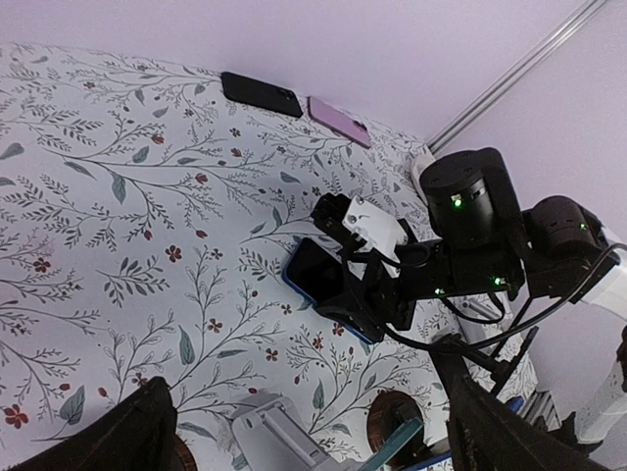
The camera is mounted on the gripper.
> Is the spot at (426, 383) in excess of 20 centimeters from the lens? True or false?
True
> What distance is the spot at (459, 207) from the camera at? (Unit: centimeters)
Approximately 22.9 centimeters
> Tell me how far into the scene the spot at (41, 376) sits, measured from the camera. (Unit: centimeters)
Approximately 17.9 centimeters
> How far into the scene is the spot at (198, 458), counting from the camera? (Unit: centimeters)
Approximately 21.6 centimeters
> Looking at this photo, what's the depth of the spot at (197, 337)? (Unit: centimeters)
Approximately 27.5 centimeters
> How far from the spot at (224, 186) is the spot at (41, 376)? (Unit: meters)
Approximately 0.280 meters
